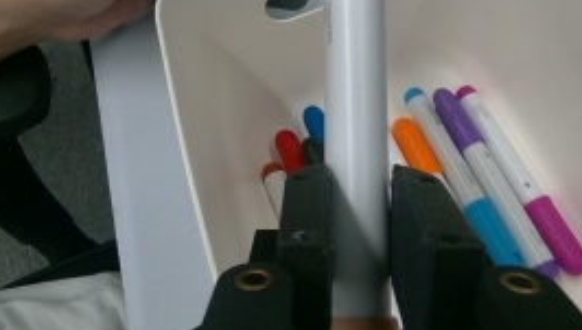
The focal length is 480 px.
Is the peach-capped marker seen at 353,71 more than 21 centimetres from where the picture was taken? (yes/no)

no

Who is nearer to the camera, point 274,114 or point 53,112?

point 274,114

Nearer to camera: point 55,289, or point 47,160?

point 55,289

